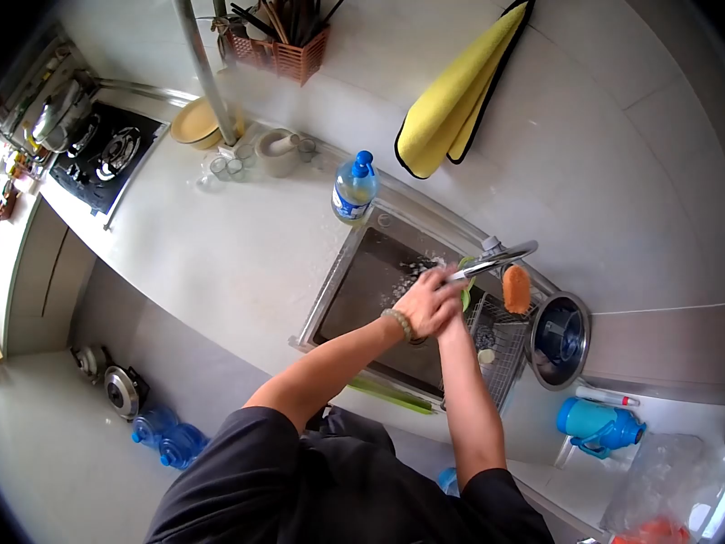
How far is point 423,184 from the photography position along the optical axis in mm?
684

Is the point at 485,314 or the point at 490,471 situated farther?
the point at 485,314

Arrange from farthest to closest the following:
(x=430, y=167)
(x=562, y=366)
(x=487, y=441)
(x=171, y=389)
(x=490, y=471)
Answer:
(x=171, y=389)
(x=562, y=366)
(x=430, y=167)
(x=487, y=441)
(x=490, y=471)

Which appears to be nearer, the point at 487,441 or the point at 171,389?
the point at 487,441

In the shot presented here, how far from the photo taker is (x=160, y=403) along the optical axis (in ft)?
3.73

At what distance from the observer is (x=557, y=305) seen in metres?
0.77

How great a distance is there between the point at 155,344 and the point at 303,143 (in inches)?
54.42

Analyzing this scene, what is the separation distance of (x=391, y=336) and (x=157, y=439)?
135.2 cm

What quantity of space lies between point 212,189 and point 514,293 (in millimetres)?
826

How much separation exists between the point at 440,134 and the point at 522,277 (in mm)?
386

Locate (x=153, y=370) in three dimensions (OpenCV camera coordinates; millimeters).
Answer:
(-1239, 551, 1225)

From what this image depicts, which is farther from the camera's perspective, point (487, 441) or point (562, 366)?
point (562, 366)

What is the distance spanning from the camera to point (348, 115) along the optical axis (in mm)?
622

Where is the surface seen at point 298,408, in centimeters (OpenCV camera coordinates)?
(-8.4, 17.4, 32.2)

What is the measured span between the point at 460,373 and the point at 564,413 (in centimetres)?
72.8

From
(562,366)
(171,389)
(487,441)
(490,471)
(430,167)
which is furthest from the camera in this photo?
(171,389)

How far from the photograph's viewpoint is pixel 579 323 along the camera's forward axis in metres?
0.69

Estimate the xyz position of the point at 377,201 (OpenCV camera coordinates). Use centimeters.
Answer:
(4.1, -19.6, 75.4)

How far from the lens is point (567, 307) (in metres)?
0.77

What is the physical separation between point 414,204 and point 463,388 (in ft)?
1.65

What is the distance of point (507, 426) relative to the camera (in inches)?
34.39

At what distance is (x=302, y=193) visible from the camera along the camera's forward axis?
28.82 inches

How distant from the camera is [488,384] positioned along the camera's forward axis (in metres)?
0.81
